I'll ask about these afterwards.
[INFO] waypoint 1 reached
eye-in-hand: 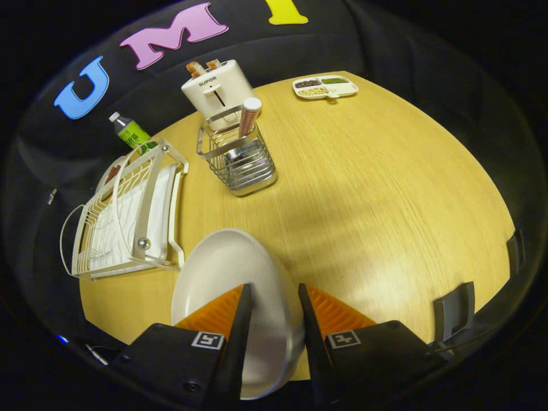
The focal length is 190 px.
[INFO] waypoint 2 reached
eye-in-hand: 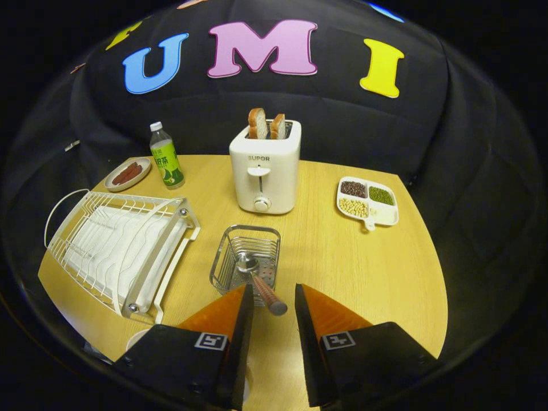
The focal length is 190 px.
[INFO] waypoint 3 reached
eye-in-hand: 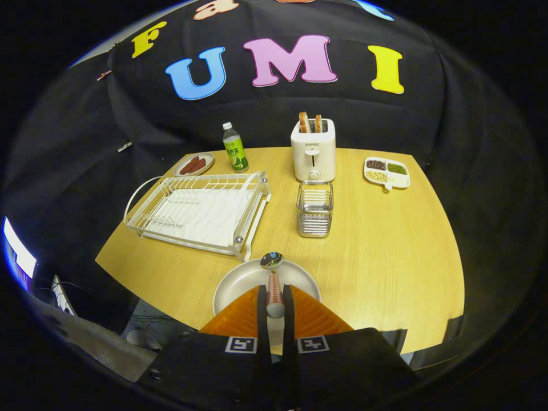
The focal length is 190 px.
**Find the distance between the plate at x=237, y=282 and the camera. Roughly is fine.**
roughly 33 cm

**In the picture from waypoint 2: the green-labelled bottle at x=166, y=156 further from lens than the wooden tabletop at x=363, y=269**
yes

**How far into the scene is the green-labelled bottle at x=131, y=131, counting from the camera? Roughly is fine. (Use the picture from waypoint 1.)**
roughly 35 cm

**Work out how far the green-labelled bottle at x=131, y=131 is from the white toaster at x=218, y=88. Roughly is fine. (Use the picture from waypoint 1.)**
roughly 28 cm

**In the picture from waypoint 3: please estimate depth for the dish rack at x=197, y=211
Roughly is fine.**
roughly 54 cm

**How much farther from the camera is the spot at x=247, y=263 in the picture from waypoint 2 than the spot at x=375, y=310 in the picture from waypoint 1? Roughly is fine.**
13 cm

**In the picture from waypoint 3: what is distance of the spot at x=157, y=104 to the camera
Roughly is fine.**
roughly 72 cm

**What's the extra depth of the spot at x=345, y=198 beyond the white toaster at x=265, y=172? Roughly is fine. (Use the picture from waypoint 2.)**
roughly 10 cm

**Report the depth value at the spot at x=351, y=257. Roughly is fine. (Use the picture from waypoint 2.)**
roughly 30 cm

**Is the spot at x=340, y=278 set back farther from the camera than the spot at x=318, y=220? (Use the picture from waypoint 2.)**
no

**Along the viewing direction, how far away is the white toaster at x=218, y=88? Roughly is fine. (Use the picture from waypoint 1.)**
roughly 28 cm

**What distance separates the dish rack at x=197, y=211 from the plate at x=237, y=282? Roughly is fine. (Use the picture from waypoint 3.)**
roughly 31 cm

